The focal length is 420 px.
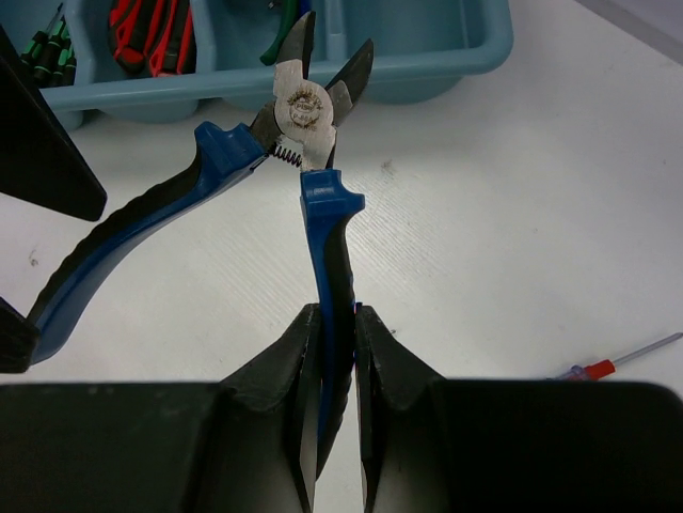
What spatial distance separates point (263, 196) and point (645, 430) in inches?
15.10

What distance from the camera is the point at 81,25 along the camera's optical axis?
0.380 meters

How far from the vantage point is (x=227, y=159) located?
0.123 meters

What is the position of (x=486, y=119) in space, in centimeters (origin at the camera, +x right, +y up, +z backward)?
(13.9, 12.7, -39.1)

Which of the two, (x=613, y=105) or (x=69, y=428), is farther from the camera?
(x=613, y=105)

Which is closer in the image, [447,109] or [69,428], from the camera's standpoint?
[69,428]

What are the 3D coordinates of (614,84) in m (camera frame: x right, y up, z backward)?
(0.257, 0.157, -0.386)

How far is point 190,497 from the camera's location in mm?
35

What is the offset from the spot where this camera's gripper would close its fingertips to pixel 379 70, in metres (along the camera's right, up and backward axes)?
(0.031, 0.158, -0.161)

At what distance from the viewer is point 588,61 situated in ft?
1.293

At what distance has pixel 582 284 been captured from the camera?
0.346 m

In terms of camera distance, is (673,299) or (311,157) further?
(673,299)

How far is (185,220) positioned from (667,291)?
0.423 m

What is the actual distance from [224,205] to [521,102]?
29.6 centimetres

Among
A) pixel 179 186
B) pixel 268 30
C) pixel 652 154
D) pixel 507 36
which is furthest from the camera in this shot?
pixel 268 30

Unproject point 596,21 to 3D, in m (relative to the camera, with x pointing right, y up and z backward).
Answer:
(0.251, 0.226, -0.403)

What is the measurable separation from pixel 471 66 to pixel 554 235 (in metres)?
0.159

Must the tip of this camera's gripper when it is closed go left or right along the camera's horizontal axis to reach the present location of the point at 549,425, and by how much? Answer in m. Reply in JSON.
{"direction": "right", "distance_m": 0.016}

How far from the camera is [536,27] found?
40.9 centimetres

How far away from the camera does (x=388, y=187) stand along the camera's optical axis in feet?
1.264

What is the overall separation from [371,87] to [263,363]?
314 mm

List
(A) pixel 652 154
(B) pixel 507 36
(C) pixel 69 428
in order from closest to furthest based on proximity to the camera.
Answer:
(C) pixel 69 428 → (B) pixel 507 36 → (A) pixel 652 154

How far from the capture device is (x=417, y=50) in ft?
1.299

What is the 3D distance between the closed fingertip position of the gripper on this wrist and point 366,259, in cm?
22.5

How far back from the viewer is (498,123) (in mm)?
389

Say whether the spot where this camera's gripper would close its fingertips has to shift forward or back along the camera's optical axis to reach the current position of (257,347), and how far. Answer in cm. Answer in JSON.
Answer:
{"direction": "forward", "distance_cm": 21.4}

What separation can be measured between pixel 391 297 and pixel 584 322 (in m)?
0.158
